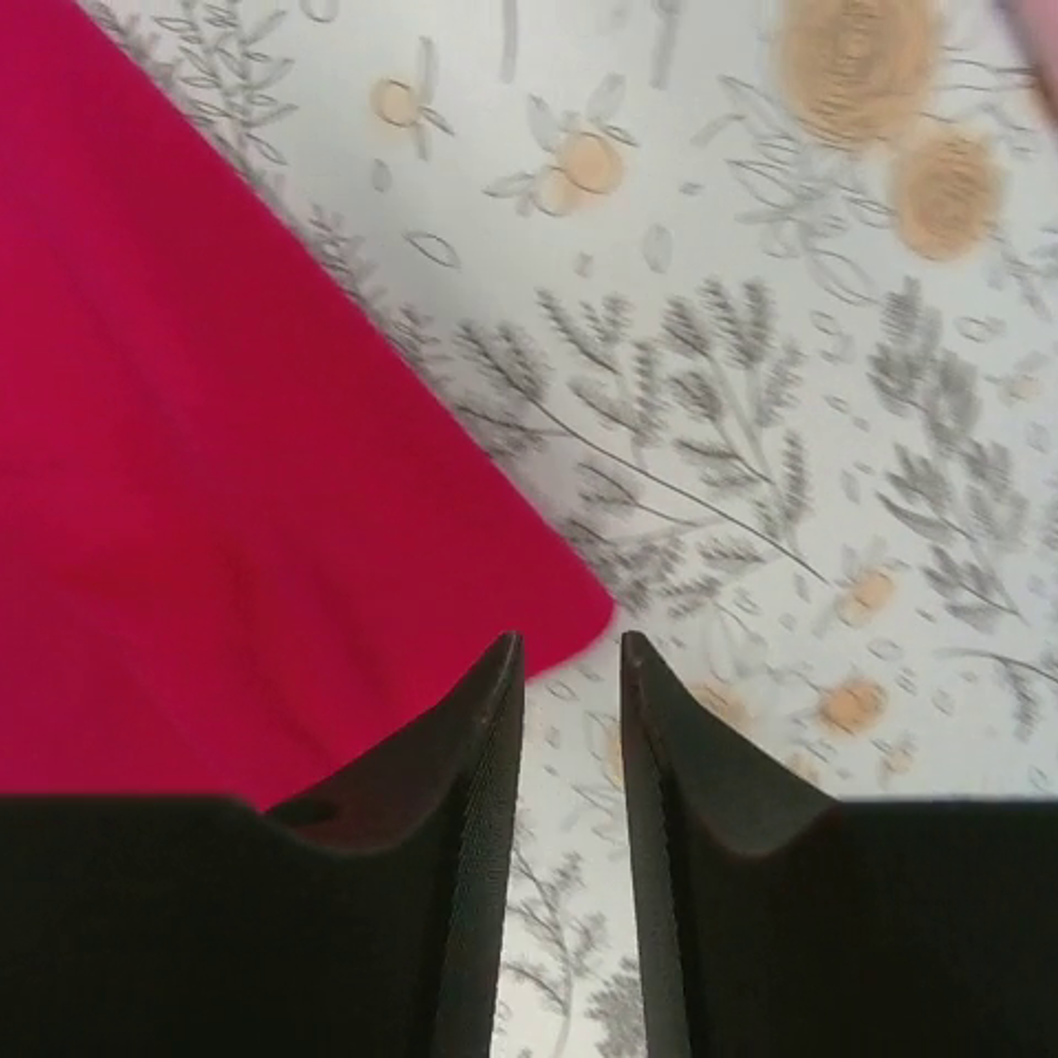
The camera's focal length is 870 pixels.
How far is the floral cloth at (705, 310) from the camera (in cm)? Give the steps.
True span ≈ 15.4 cm
Edge pixels: (514, 478), (1013, 40)
Span in pixels = √((1013 − 514)² + (478 − 40)²) = 664 px
Depth = focal length × true span / span in pixels = 870 × 15.4 / 664 = 20.2 cm
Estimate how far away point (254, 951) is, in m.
0.04
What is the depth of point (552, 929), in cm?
26.9
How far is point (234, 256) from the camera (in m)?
0.18
